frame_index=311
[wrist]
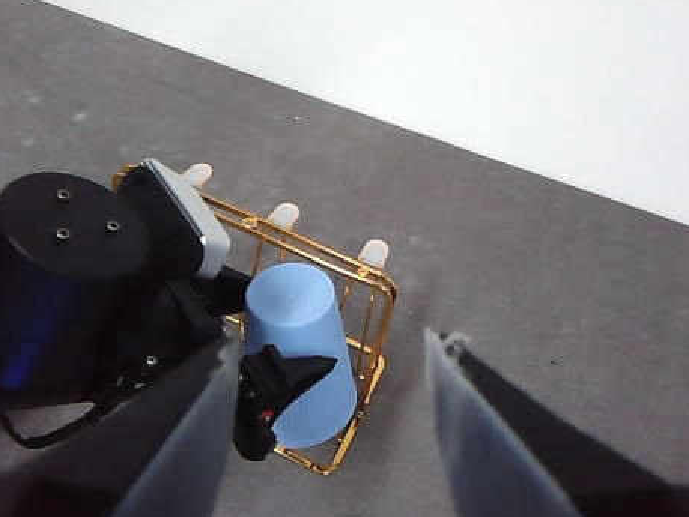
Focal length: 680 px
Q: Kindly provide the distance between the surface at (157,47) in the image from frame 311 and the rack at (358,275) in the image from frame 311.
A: roughly 58.4 cm
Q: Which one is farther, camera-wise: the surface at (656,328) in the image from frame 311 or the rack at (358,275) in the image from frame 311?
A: the surface at (656,328) in the image from frame 311
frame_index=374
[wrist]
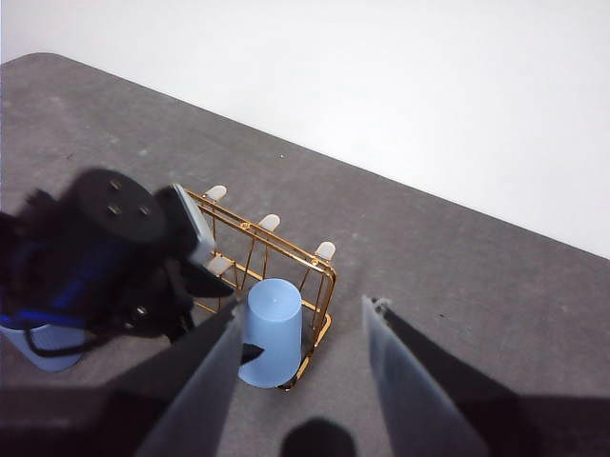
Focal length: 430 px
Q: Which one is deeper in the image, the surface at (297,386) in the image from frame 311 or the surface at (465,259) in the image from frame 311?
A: the surface at (465,259) in the image from frame 311
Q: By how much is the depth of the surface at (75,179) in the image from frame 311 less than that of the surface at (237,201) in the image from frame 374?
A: 45.3 cm
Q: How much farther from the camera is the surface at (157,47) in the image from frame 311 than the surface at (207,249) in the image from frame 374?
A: 56.4 cm
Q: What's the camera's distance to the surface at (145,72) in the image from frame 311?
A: roughly 86.6 cm
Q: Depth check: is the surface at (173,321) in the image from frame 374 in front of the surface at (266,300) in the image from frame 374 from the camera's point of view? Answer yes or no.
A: yes
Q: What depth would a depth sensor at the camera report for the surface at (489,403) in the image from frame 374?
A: roughly 6.8 cm
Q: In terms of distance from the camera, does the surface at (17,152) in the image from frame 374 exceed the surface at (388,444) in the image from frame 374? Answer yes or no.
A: yes
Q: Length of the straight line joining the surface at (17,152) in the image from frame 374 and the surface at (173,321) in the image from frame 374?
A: roughly 59.9 cm
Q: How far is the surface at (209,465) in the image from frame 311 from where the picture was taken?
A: roughly 11.0 cm
